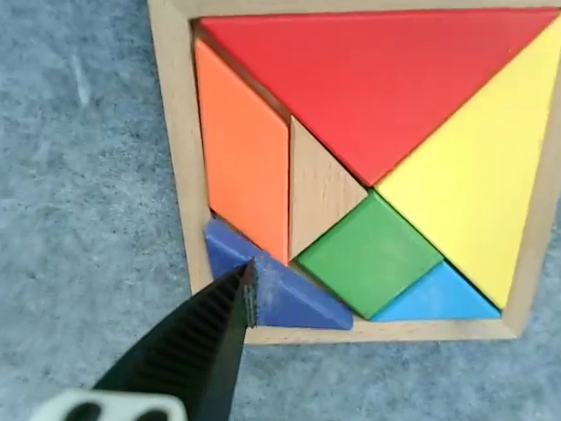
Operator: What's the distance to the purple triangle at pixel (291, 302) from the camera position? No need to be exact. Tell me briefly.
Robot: The depth of the purple triangle at pixel (291, 302) is 14 centimetres.
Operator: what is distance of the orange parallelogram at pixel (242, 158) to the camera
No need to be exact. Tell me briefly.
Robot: The z-distance from the camera to the orange parallelogram at pixel (242, 158) is 13 centimetres.
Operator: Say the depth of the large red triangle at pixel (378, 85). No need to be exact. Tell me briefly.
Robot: The range from the camera to the large red triangle at pixel (378, 85) is 12 centimetres.
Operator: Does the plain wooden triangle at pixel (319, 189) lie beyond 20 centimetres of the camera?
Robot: no
